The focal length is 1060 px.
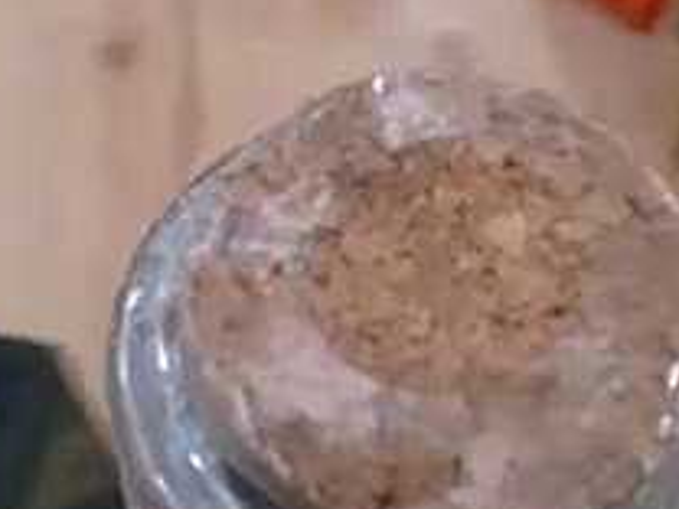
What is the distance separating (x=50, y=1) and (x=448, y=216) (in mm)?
411

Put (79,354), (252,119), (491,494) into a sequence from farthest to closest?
1. (252,119)
2. (79,354)
3. (491,494)

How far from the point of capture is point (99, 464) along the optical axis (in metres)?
0.29

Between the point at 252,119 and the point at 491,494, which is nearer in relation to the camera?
the point at 491,494

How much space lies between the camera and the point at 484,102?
0.06m

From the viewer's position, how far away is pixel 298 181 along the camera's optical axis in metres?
0.06

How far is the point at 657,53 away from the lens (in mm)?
409

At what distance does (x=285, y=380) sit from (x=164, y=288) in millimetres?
10

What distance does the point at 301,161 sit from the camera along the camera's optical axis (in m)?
0.06

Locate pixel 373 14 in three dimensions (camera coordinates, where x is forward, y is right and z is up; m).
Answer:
(0.426, 0.012, 0.092)

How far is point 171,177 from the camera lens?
1.259 ft

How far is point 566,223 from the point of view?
58mm

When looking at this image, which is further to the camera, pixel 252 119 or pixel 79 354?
pixel 252 119

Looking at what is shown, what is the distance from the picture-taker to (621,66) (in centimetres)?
40.6

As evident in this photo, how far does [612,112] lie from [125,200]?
0.580 feet

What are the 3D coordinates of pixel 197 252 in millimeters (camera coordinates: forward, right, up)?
(61, -8, 0)

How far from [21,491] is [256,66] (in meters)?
0.22

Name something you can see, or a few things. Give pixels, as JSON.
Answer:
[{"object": "cork-topped glass jar", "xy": [416, 396]}]
